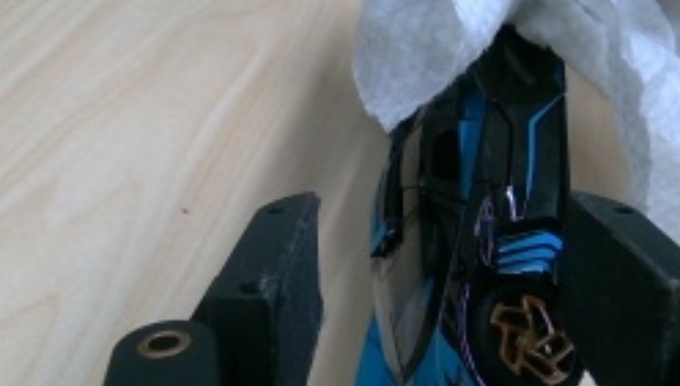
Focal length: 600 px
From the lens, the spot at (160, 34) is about twenty-three centimetres away.
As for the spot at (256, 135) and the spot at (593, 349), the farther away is the spot at (256, 135).
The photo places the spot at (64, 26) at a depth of twenty-two centimetres.
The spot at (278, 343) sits seven centimetres from the camera.
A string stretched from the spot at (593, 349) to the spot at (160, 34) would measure nineteen centimetres.
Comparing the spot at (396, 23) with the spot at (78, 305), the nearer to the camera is the spot at (396, 23).
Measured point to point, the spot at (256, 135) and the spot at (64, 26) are eight centimetres apart.
